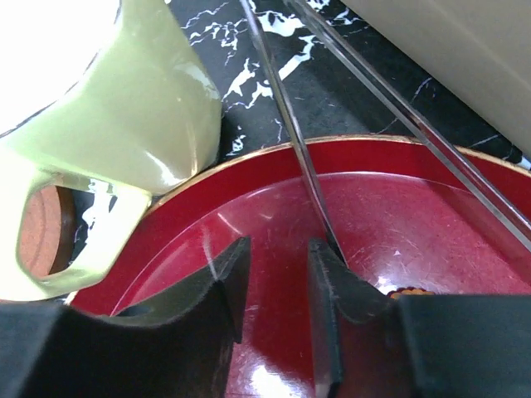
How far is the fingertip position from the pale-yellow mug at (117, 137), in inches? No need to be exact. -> 3 inches
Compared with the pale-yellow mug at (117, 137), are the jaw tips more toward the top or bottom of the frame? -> bottom
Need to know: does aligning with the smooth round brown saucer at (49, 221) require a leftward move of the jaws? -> yes
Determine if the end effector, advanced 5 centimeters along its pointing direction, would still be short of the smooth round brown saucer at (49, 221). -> no
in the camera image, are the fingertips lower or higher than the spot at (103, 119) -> lower
